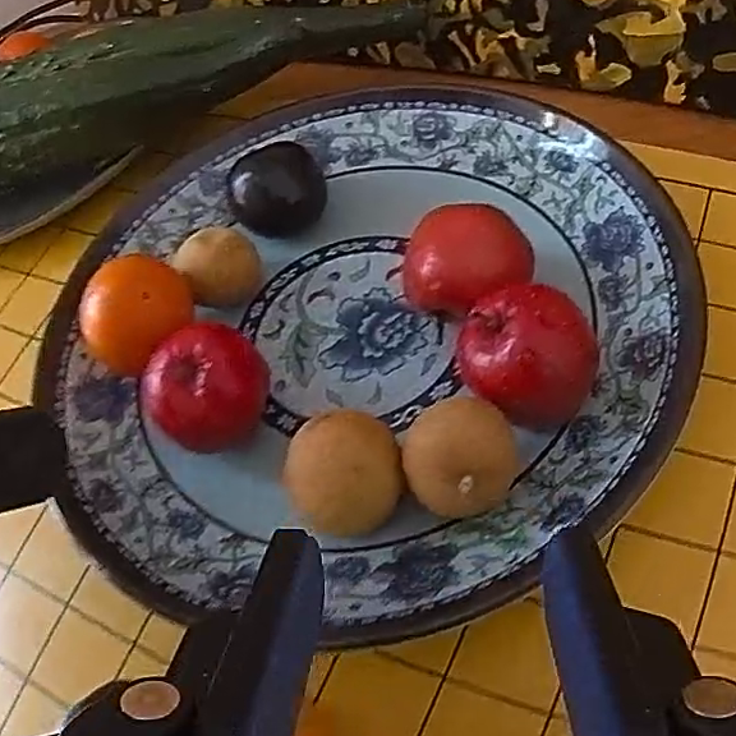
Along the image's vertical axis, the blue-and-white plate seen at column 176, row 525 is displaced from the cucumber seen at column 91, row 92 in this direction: down.
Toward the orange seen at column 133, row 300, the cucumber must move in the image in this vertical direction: down.
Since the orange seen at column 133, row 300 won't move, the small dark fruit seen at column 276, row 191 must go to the left in the image to meet it.
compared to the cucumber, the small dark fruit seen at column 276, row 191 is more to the right in this shot.
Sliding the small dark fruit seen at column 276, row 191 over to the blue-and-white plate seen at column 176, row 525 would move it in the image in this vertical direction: down.
